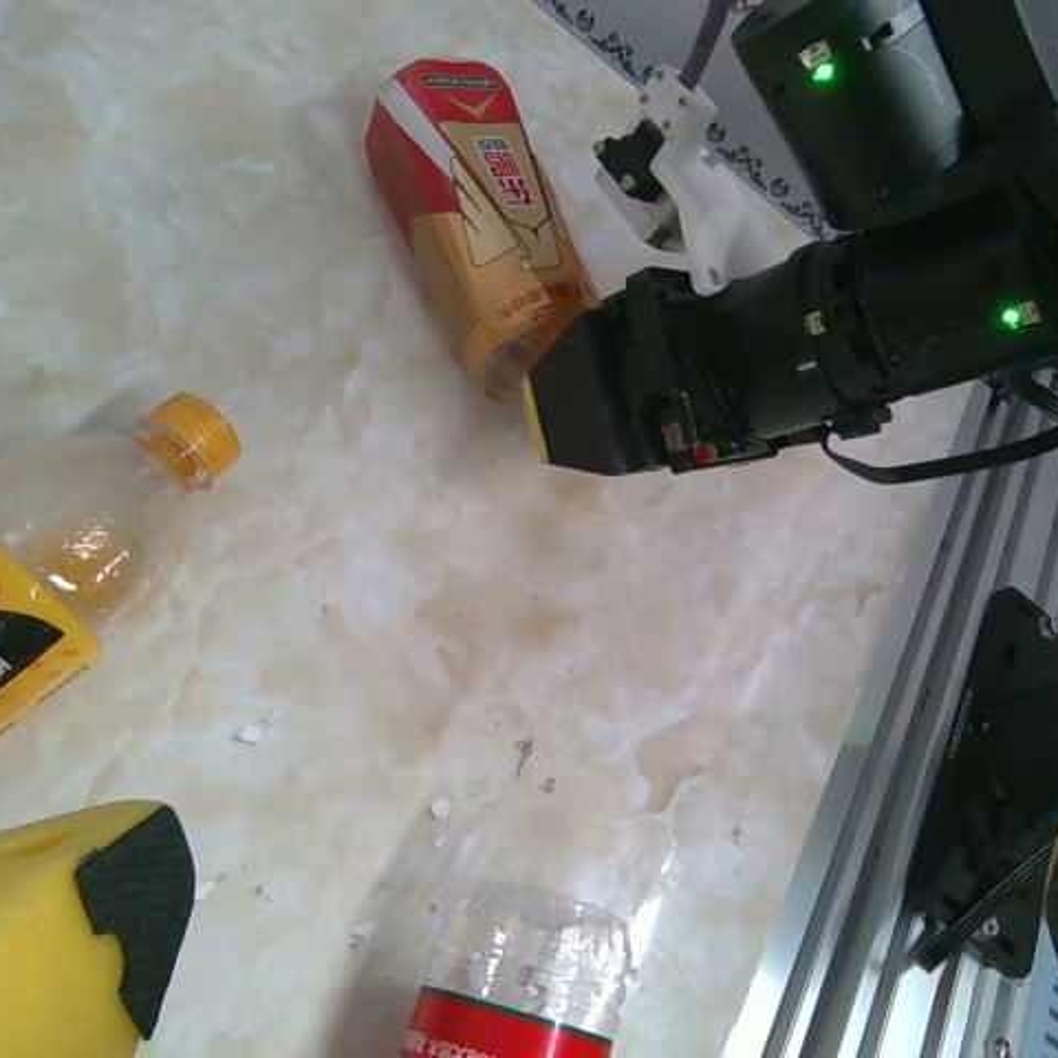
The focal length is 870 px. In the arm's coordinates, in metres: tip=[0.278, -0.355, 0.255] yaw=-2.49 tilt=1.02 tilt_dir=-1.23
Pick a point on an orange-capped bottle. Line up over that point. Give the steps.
Orange-capped bottle: at (76, 530)
Going straight down, the gripper lands at: (298, 946)
Gap right in the picture ≈ -0.091 m
Gap up in the picture ≈ 0.113 m
Picture right, in the arm's axes = (cos(yaw), sin(yaw)) = (cos(-2.49), sin(-2.49)) = (-0.795, -0.606)
Picture up, in the arm's axes = (-sin(yaw), cos(yaw)) = (0.606, -0.795)
Move = gap right * picture right + gap up * picture up = -0.091 * (-0.795, -0.606) + 0.113 * (0.606, -0.795) = (0.141, -0.035) m
New position = tip + move = (0.278, -0.355) + (0.141, -0.035) = (0.419, -0.390) m
Distance to move = sqrt(0.141^2 + (-0.035)^2) = 0.145 m
Lined up before moving (within 0.02 m)? 0.145 >= 0.02, so no
